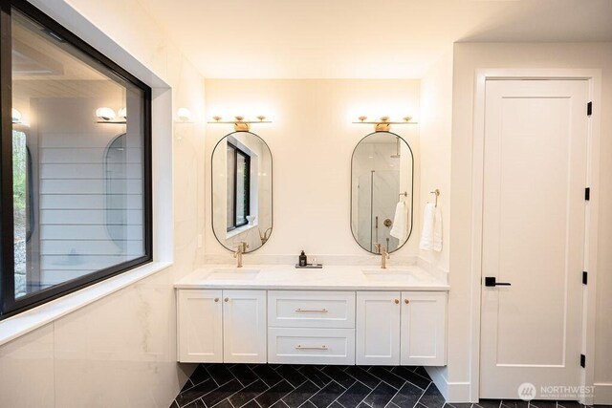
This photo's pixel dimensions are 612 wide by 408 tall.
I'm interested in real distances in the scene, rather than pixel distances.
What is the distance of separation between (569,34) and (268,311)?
2.91m

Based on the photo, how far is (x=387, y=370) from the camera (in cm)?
242

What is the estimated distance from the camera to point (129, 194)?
185cm

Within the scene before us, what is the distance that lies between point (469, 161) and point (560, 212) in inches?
29.6

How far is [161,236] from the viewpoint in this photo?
202 cm

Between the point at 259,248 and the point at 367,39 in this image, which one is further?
the point at 259,248

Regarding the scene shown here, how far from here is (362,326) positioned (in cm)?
209

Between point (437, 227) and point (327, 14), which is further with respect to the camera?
point (437, 227)

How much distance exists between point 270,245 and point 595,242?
2513mm

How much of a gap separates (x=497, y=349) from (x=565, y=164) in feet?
4.67

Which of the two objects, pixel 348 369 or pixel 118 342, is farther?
pixel 348 369

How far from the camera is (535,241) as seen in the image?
6.63ft

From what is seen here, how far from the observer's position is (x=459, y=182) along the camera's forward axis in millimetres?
2037

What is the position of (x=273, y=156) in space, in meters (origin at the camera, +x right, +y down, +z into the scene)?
(-0.31, -0.46, 2.69)

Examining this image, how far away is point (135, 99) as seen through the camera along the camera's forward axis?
1.90 meters

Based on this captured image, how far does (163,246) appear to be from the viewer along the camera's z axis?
6.67ft

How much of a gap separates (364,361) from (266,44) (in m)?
2.48

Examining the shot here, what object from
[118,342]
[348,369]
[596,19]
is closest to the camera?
[118,342]

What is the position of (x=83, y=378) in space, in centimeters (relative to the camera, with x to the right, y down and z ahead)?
(-101, 80, 127)

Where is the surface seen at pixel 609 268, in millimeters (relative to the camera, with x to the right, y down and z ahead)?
(2180, 460, 2002)

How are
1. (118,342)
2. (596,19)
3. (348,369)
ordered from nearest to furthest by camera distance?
(118,342) < (596,19) < (348,369)

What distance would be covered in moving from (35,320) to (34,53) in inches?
43.6

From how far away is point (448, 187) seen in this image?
6.77ft
